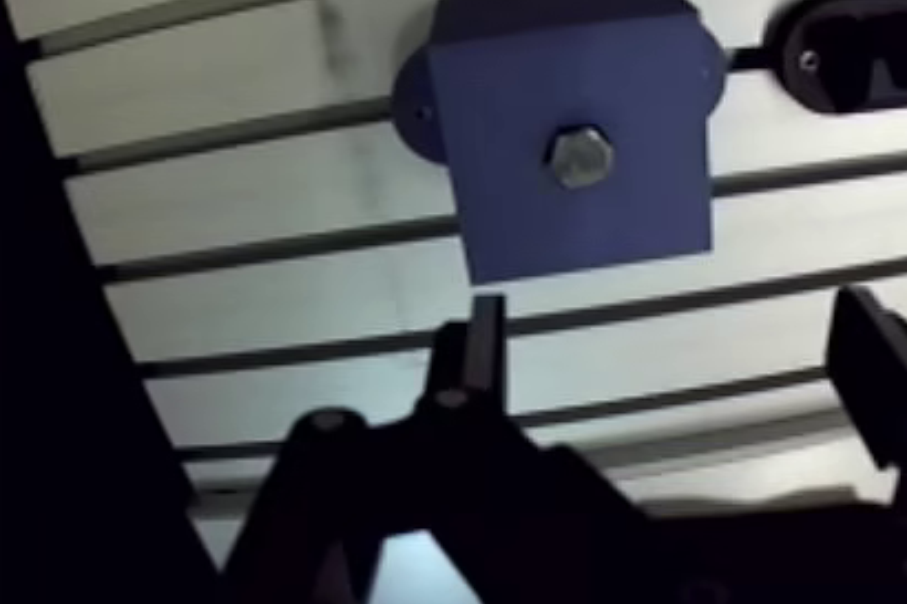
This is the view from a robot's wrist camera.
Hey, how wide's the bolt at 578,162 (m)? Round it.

0.02m

